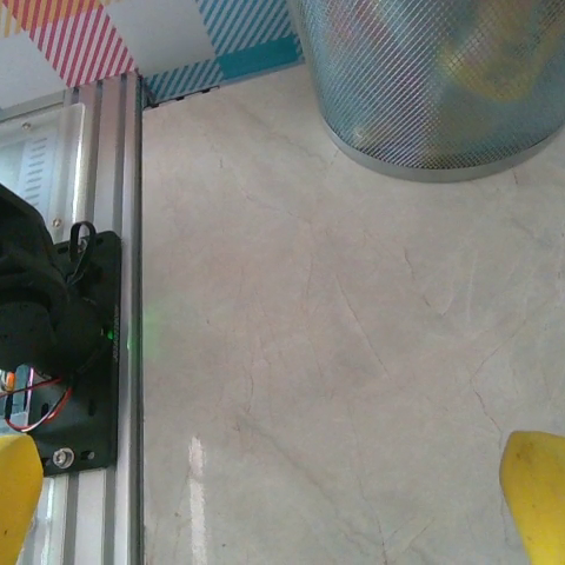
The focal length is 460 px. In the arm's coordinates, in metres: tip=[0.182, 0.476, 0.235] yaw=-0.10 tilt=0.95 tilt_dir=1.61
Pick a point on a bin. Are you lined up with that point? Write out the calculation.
Bin: pixel (439, 91)
Where the gripper would land, going straight down: (336, 503)
Error right in the picture ≈ 0.086 m
Error up in the picture ≈ 0.222 m
Picture right, in the arm's axes = (cos(yaw), sin(yaw)) = (cos(-0.10), sin(-0.10)) = (0.995, -0.100)
Picture up, in the arm's axes = (-sin(yaw), cos(yaw)) = (0.100, 0.995)
Move = error right × picture right + error up × picture up = 0.086 × (0.995, -0.100) + 0.222 × (0.100, 0.995) = (0.108, 0.212) m
Target = tip + move = (0.182, 0.476) + (0.108, 0.212) = (0.290, 0.688) m
Distance to move = √(0.108² + 0.212²) = 0.238 m
Lined up (within 0.02 m)? 0.238 ≥ 0.02, so no
